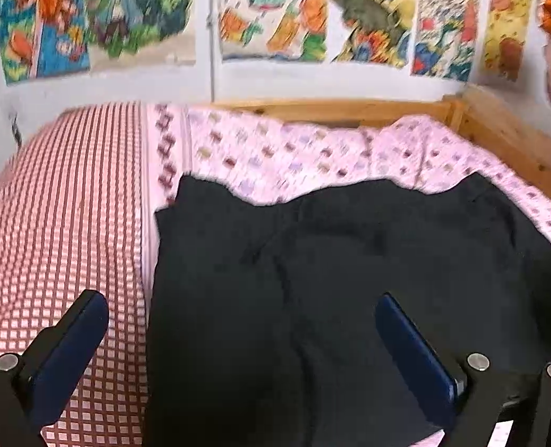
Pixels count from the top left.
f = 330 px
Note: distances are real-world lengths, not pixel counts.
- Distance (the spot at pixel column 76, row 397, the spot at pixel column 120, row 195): 8.7 in
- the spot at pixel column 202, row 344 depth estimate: 8.0 in
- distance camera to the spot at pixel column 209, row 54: 26.0 in
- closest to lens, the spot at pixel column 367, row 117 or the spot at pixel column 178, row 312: The spot at pixel column 178, row 312
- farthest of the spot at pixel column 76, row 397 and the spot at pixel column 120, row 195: The spot at pixel column 120, row 195
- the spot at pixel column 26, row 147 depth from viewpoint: 13.1 in
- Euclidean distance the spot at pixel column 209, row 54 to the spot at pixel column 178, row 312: 25.1 in
